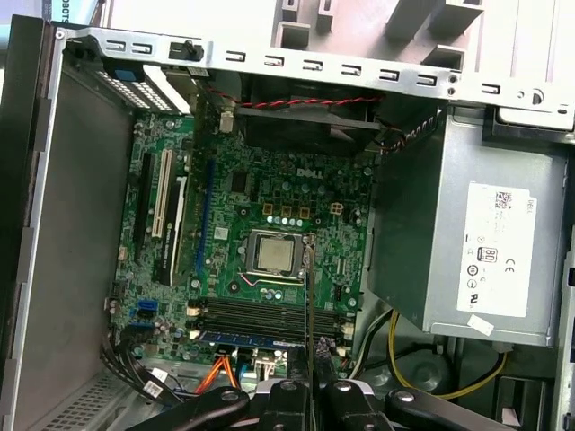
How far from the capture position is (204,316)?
34.6cm

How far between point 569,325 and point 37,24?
1.147ft

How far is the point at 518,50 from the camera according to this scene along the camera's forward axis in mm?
376

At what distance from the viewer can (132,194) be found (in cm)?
35.5

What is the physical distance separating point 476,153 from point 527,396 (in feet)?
0.497

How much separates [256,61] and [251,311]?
23.4 centimetres

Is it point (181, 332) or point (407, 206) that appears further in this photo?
point (181, 332)

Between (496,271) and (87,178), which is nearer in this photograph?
(496,271)

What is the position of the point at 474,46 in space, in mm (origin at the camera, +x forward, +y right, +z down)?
(376, 201, -186)

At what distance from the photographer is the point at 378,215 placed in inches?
13.95

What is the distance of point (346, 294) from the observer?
0.356 metres

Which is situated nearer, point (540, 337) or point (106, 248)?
point (540, 337)

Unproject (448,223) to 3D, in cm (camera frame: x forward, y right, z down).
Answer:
(21.5, 9.9, 0.2)

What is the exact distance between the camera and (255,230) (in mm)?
352

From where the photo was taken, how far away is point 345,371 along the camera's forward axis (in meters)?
0.351

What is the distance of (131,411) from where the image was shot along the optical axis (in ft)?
0.946

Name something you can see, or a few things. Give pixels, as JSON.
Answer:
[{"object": "ram", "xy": [307, 297]}]

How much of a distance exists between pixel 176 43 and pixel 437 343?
35.5cm
